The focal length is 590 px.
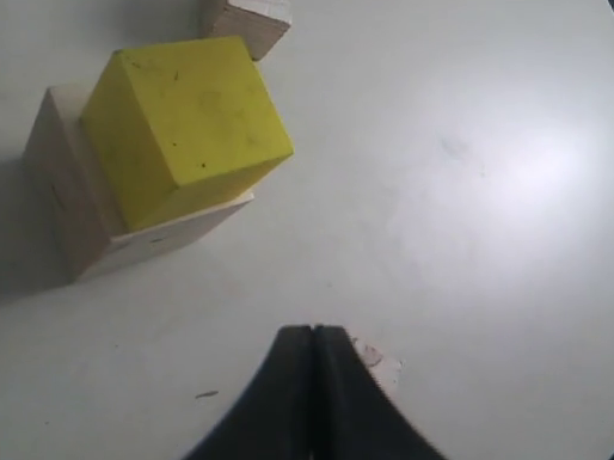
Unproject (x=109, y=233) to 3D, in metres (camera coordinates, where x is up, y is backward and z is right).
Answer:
(-0.002, -0.265, -0.089)

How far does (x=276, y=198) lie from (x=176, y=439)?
0.17 metres

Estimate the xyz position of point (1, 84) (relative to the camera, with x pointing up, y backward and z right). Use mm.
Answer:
(84, -341, -175)

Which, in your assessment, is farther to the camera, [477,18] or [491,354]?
[477,18]

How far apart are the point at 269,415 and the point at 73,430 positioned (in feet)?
0.86

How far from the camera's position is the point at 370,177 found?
1.552 ft

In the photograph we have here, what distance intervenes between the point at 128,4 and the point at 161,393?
259 millimetres

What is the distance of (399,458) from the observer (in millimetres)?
73

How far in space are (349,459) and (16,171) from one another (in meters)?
0.31

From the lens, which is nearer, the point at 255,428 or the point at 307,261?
the point at 255,428

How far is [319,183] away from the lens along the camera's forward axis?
1.454 ft

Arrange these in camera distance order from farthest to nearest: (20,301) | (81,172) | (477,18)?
(477,18) > (20,301) > (81,172)

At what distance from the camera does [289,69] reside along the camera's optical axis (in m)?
0.46

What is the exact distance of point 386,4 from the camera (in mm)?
555

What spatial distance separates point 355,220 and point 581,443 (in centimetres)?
27.6

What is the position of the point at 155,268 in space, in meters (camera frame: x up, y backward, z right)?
(-0.023, -0.355, -0.091)

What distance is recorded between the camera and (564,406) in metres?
0.51

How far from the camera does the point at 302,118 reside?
45.5cm

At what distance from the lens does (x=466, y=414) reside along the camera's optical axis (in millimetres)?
449

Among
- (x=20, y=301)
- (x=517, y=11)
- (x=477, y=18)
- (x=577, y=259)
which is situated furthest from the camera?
(x=517, y=11)

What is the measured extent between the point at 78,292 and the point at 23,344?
0.04 meters

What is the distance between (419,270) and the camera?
46.9 cm

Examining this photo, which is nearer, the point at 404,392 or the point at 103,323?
the point at 103,323
